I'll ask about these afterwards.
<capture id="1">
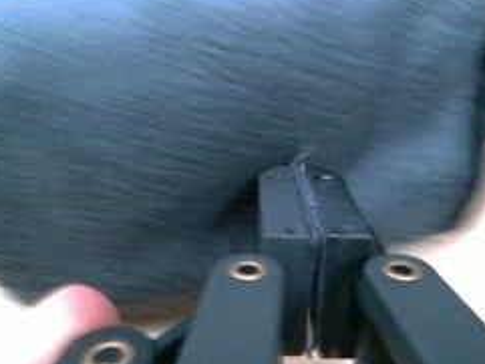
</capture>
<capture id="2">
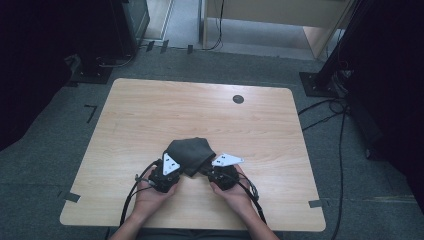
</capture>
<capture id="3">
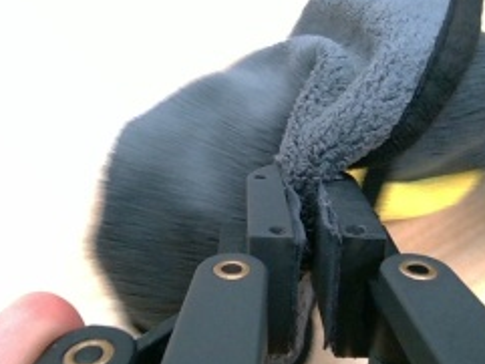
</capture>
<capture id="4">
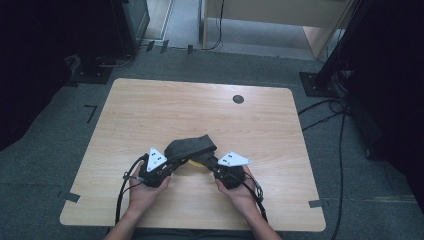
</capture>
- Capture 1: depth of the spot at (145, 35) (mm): 101
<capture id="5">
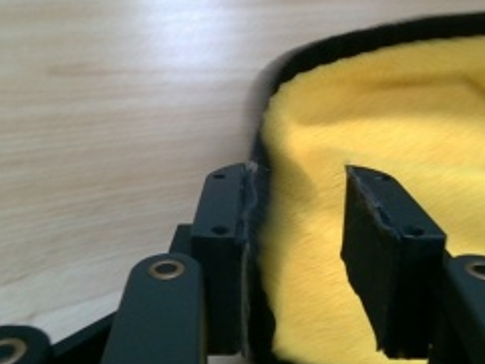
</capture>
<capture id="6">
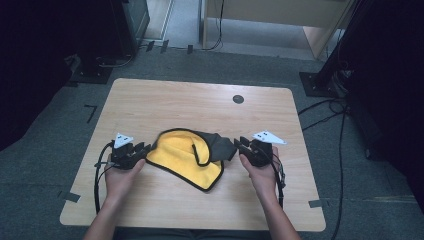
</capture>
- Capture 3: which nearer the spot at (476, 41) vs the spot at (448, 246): spot at (476, 41)
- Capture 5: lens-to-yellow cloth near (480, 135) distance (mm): 207
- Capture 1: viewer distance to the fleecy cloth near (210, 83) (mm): 104
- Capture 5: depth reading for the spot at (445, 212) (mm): 165
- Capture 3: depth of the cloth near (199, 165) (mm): 126
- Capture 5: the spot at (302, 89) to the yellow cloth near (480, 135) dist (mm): 89
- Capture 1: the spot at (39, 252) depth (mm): 98
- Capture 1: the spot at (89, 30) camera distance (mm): 99
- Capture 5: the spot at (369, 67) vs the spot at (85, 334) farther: spot at (369, 67)
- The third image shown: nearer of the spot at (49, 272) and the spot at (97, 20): spot at (49, 272)
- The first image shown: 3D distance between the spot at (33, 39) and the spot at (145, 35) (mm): 23
